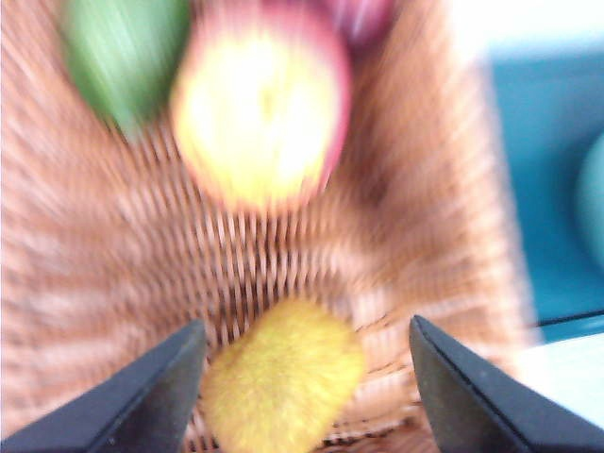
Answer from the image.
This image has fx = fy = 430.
Robot self-check: advance 0.05 m in gripper direction; still short of the yellowish fruit?
no
Where is the green fruit relative to my fingertips, in my own frame?
left 0.077 m, up 0.076 m, forward 0.087 m
As seen by the hand camera, should the hand move up or down to line up on the yellowish fruit?
down
The yellowish fruit: left or right of the hand?
left
